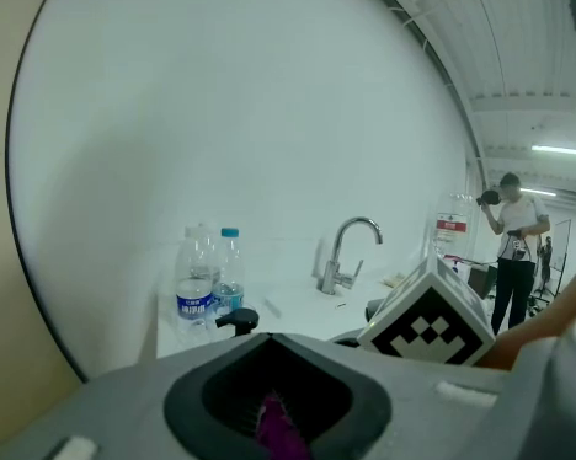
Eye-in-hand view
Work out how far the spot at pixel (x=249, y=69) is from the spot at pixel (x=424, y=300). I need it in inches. 24.3 inches
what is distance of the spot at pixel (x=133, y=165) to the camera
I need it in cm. 31.6 centimeters
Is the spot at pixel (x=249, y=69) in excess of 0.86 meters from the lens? No
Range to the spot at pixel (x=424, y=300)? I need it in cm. 9.4 centimeters
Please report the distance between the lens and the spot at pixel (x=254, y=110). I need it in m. 0.448 meters
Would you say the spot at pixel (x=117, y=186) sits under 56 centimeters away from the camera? Yes
